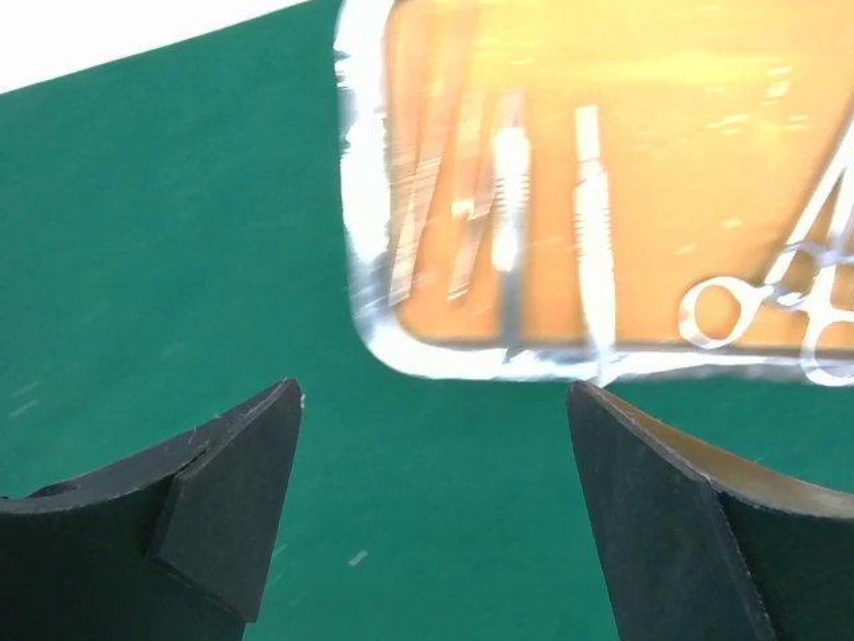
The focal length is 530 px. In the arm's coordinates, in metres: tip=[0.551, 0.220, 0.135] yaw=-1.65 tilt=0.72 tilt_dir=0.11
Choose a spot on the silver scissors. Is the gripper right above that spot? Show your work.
Silver scissors: pixel (817, 303)
Spot straight below the gripper: (471, 328)
Offset right in the picture ≈ 0.153 m
Offset up in the picture ≈ 0.016 m
Picture right, in the arm's axes = (cos(yaw), sin(yaw)) = (cos(-1.65), sin(-1.65)) = (-0.079, -0.997)
Picture up, in the arm's axes = (-sin(yaw), cos(yaw)) = (0.997, -0.079)
Move = offset right × picture right + offset up × picture up = 0.153 × (-0.079, -0.997) + 0.016 × (0.997, -0.079) = (0.004, -0.154) m
New position = tip + move = (0.551, 0.220) + (0.004, -0.154) = (0.555, 0.066) m
Distance to move = √(0.004² + (-0.154)²) = 0.154 m
Lined up (within 0.02 m)? 0.154 ≥ 0.02, so no
